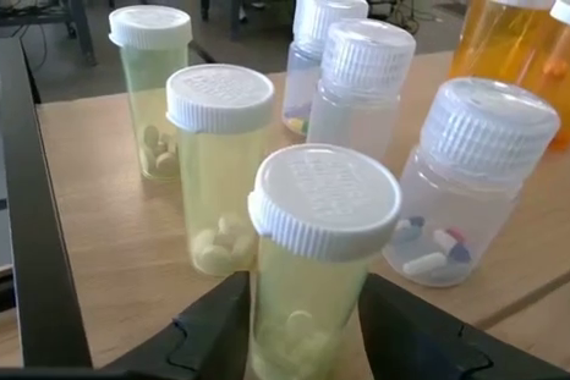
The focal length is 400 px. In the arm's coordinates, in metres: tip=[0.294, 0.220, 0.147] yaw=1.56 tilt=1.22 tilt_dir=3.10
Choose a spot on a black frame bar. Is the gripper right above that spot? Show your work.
Black frame bar: at (34, 220)
Spot straight below the gripper: (312, 292)
Offset right in the picture ≈ -0.074 m
Offset up in the picture ≈ 0.007 m
Picture right, in the arm's axes = (cos(yaw), sin(yaw)) = (cos(1.56), sin(1.56)) = (0.011, 1.000)
Picture up, in the arm's axes = (-sin(yaw), cos(yaw)) = (-1.000, 0.011)
Move = offset right × picture right + offset up × picture up = -0.074 × (0.011, 1.000) + 0.007 × (-1.000, 0.011) = (-0.008, -0.074) m
Target = tip + move = (0.294, 0.220) + (-0.008, -0.074) = (0.286, 0.146) m
Length of the move = √((-0.008)² + (-0.074)²) = 0.074 m
Lined up (within 0.02 m)? 0.074 ≥ 0.02, so no
